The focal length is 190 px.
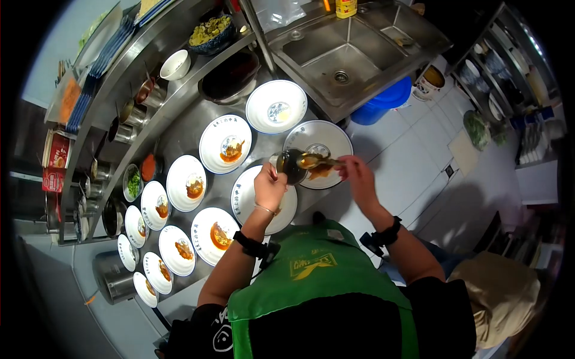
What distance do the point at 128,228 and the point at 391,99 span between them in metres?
1.874

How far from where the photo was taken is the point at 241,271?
1.164 feet

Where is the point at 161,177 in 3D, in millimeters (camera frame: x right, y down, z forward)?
(-658, -14, 768)

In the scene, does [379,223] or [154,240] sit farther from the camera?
[154,240]

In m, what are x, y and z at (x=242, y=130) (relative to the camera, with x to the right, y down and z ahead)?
(-0.210, -0.212, 0.759)

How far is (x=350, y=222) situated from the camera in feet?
4.424

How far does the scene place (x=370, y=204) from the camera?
0.376m

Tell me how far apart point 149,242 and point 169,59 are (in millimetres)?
966

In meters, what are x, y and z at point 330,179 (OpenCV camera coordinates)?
(0.139, -0.001, 0.653)

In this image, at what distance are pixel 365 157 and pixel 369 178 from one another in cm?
114.8

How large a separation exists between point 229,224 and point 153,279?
627 millimetres

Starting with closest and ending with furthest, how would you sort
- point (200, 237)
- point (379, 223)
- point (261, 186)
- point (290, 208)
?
point (379, 223) < point (261, 186) < point (290, 208) < point (200, 237)

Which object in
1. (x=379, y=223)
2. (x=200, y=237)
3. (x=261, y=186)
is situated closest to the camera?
(x=379, y=223)

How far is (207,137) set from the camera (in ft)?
2.390

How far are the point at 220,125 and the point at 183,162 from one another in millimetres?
250

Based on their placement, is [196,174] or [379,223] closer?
[379,223]

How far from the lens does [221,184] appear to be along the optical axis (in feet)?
2.568

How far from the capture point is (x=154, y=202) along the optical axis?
0.798 m

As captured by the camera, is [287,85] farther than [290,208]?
Yes

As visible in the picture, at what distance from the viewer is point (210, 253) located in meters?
0.696

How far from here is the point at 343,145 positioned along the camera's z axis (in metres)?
0.730

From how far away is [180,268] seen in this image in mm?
706

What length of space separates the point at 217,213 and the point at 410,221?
4.594 feet
